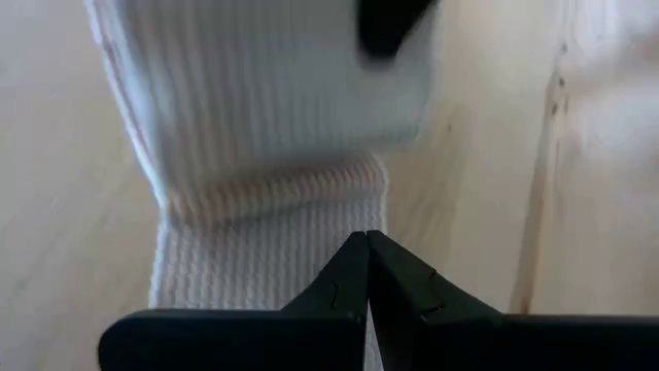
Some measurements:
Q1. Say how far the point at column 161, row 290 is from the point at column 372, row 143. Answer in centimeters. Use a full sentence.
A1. The distance separating the point at column 161, row 290 and the point at column 372, row 143 is roughly 8.4 centimeters.

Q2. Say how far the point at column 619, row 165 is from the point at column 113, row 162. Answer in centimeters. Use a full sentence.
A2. The distance separating the point at column 619, row 165 and the point at column 113, row 162 is roughly 24.8 centimeters.

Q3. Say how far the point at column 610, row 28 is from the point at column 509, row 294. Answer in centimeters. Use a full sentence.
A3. The distance separating the point at column 610, row 28 and the point at column 509, row 294 is roughly 21.3 centimeters.

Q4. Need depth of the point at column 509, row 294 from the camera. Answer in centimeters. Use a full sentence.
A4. Measured from the camera, the point at column 509, row 294 is 13.9 centimeters away.

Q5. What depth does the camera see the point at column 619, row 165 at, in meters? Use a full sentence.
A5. Seen from the camera, the point at column 619, row 165 lies at a depth of 0.189 meters.

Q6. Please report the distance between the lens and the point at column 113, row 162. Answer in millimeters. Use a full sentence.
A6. The point at column 113, row 162 is at a depth of 103 millimeters.

